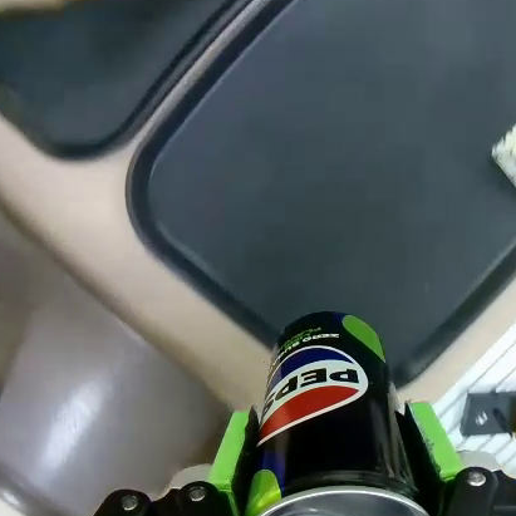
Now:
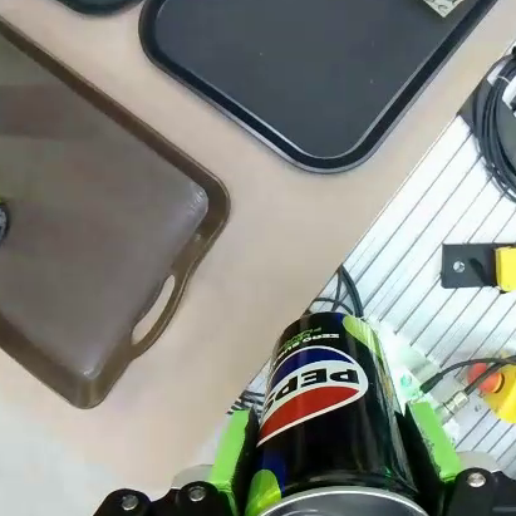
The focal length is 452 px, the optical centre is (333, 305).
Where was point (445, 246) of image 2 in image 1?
[470, 395]
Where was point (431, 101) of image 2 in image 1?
[493, 310]
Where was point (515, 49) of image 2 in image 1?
out of view
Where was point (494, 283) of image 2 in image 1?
[512, 431]
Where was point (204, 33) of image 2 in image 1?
[216, 207]
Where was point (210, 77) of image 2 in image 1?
[224, 270]
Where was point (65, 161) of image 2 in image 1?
[50, 343]
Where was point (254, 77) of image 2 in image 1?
[281, 275]
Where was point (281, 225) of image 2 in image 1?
hidden
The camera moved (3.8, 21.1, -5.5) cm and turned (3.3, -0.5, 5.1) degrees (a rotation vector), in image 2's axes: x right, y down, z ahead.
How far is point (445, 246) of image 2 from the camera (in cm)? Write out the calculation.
Same point in image 1: (470, 395)
Lens distortion: too large to triangulate
Depth by eye ≈ 59.9 cm
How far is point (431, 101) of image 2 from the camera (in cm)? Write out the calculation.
Same point in image 1: (493, 310)
Lens distortion: too large to triangulate
Depth by eye ≈ 40.4 cm
